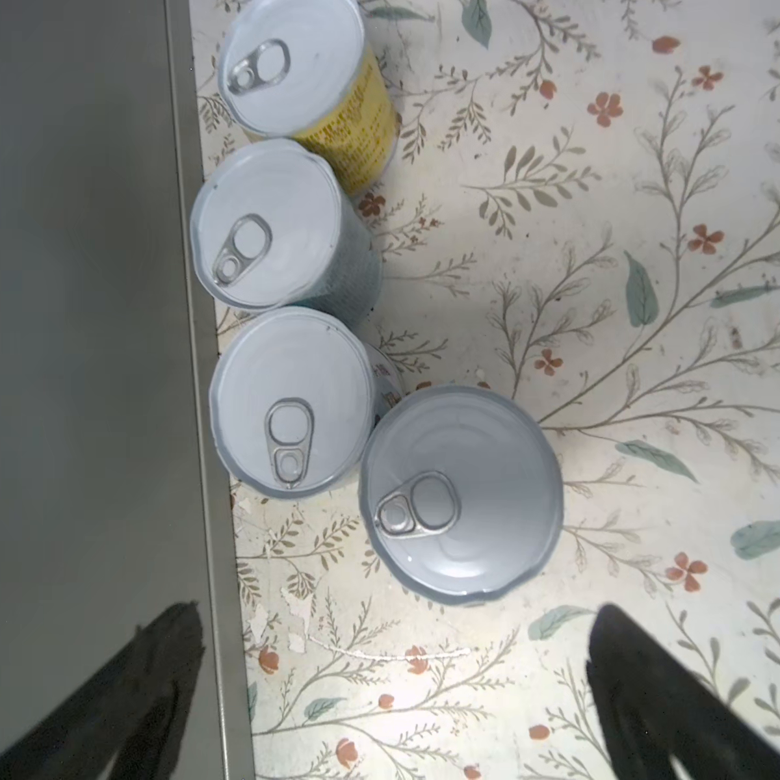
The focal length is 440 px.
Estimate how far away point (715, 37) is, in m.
0.212
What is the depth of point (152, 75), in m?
0.260
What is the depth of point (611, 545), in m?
0.199
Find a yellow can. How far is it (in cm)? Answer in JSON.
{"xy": [302, 88], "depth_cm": 20.0}
